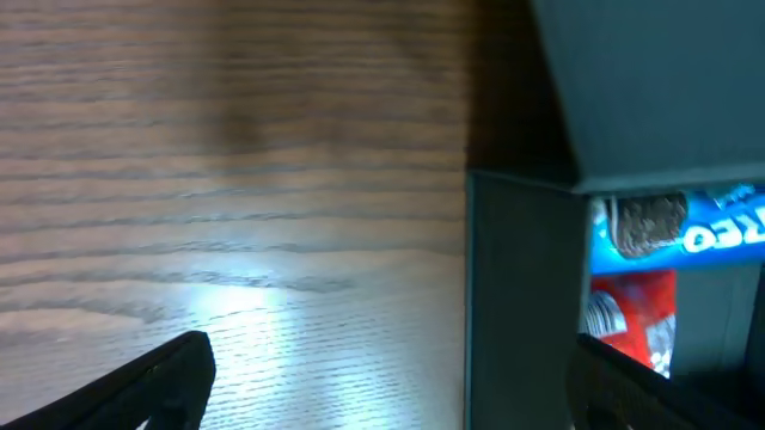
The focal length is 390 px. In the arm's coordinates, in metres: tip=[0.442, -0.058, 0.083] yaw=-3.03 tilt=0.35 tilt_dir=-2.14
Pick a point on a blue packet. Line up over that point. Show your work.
Blue packet: at (684, 228)
Where the gripper would land: (339, 253)
Offset right in the image: about 0.145 m
Offset up in the image: about 0.015 m
Image right, in the arm's axes = (cos(yaw), sin(yaw)) = (cos(-3.03), sin(-3.03)) = (-0.994, -0.111)
Image up, in the arm's axes = (-sin(yaw), cos(yaw)) = (0.111, -0.994)
Move = offset right * image right + offset up * image up = 0.145 * (-0.994, -0.111) + 0.015 * (0.111, -0.994) = (-0.142, -0.031) m
Goal = tip + move = (0.442, -0.058) + (-0.142, -0.031) = (0.300, -0.089) m
Length of the move = sqrt((-0.142)^2 + (-0.031)^2) = 0.145 m
Lined up to begin with (within 0.02 m)? 0.145 >= 0.02, so no
